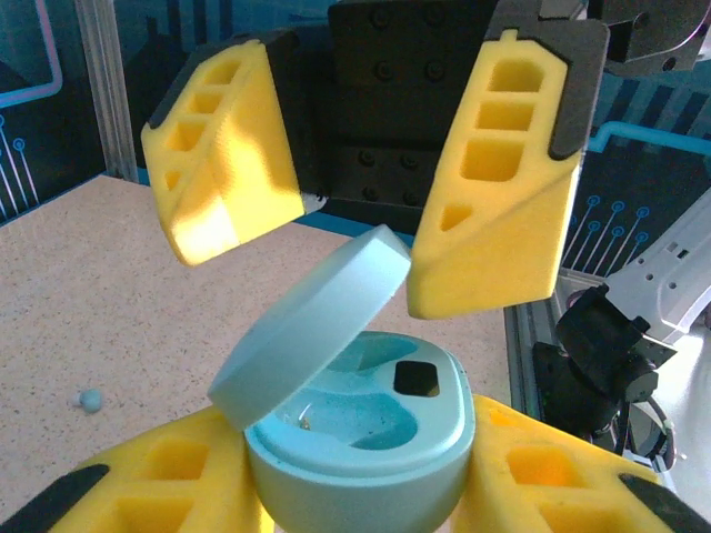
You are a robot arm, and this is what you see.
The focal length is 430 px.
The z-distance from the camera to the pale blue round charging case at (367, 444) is 7 centimetres.
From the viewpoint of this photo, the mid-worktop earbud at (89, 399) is 39 centimetres away.
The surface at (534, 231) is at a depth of 8 centimetres.
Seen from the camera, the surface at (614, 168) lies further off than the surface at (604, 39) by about 53 centimetres.
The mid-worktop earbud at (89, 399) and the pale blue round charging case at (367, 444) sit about 41 centimetres from each other.
